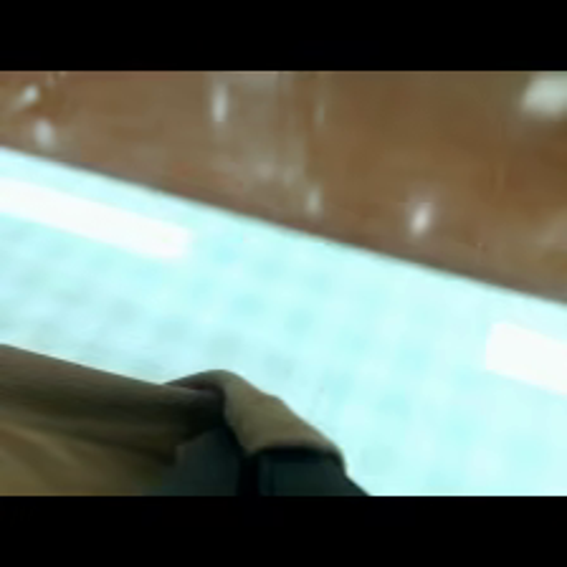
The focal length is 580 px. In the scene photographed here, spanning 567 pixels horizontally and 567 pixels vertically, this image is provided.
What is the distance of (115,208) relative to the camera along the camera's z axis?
0.930 m

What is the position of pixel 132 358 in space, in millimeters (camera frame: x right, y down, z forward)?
(-151, 58, 774)

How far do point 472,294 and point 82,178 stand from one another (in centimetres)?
64.4

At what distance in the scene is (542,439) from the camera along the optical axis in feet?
2.256

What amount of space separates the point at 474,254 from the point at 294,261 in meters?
0.263

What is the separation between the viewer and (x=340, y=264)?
85.0 cm

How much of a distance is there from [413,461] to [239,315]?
29.6 cm

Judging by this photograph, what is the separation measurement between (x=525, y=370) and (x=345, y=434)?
0.814ft

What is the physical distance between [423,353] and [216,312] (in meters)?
0.284

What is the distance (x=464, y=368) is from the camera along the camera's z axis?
29.31 inches

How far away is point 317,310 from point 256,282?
0.322 ft

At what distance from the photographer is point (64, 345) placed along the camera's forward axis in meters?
0.789

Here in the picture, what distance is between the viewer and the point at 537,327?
2.543 feet

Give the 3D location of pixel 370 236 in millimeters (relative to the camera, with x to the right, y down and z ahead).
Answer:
(188, -118, 875)

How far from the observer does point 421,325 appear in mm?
783

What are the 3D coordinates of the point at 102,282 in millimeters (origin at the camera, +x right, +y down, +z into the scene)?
(-210, -48, 847)

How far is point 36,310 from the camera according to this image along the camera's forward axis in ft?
2.701

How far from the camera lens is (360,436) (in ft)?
2.295
